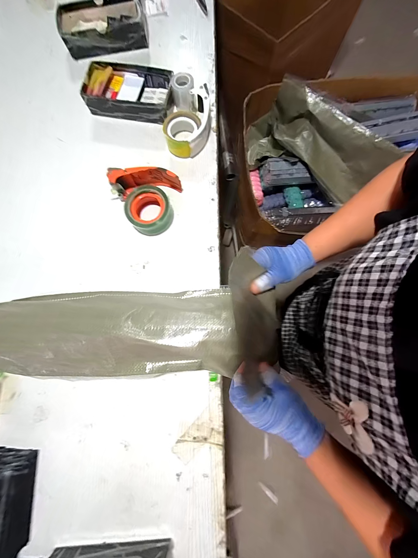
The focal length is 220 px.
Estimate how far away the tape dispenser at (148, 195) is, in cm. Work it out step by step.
Opposite edges: (112, 190), (182, 190)
Actual span ≈ 16.0 cm
Span in pixels = 182 - 112 = 70 px
Depth = focal length * actual span / span in pixels = 220 * 16.0 / 70 = 50.3 cm
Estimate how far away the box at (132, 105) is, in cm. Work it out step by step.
Opposite edges: (81, 87), (172, 100)
Actual span ≈ 23.3 cm
Span in pixels = sqrt((172 - 81)^2 + (100 - 87)^2) = 92 px
Depth = focal length * actual span / span in pixels = 220 * 23.3 / 92 = 55.7 cm
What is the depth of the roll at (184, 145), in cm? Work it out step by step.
Opposite edges: (181, 110), (181, 158)
Actual span ≈ 11.5 cm
Span in pixels = 158 - 110 = 48 px
Depth = focal length * actual span / span in pixels = 220 * 11.5 / 48 = 52.7 cm
